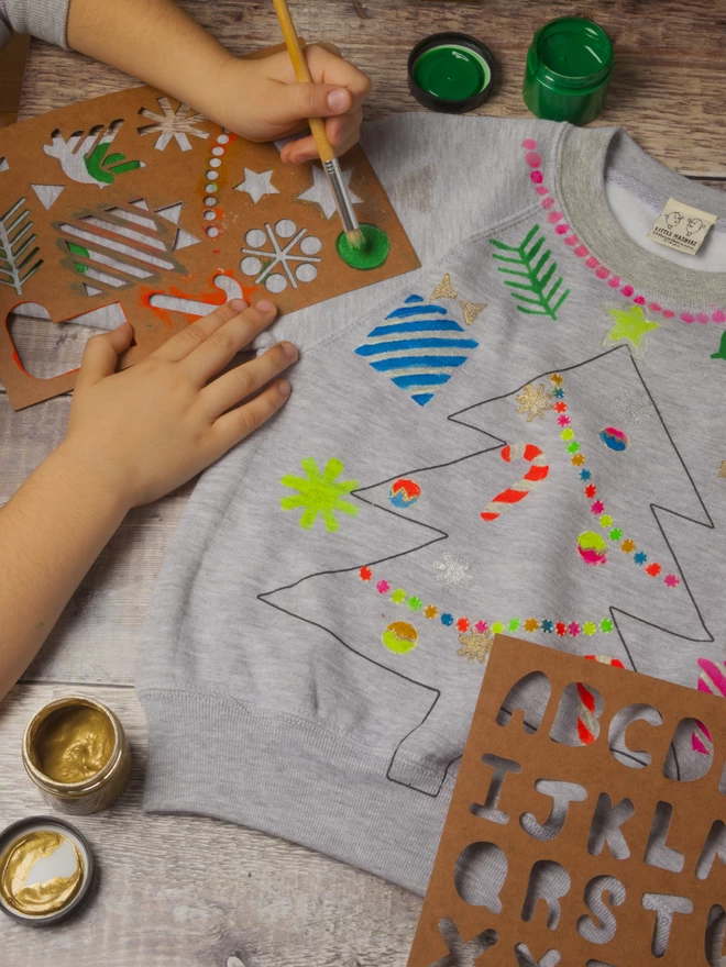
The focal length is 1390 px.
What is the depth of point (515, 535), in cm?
67.2
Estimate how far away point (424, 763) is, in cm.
64.1
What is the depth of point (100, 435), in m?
0.674
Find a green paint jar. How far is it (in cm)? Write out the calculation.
Location: (568, 70)
Opposite edges: (558, 120), (579, 17)
Apparent span = √((579 - 558)² + (120 - 17)²) = 105 px
Physical span ≈ 5.7 cm
Distance = focal length × physical span / apparent span = 1390 × 5.7 / 105 = 75.5 cm
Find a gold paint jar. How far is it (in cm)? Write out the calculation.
Location: (77, 755)
Opposite edges: (59, 699), (95, 811)
Apparent span = √((95 - 59)² + (811 - 699)²) = 118 px
Physical span ≈ 5.3 cm
Distance = focal length × physical span / apparent span = 1390 × 5.3 / 118 = 62.4 cm
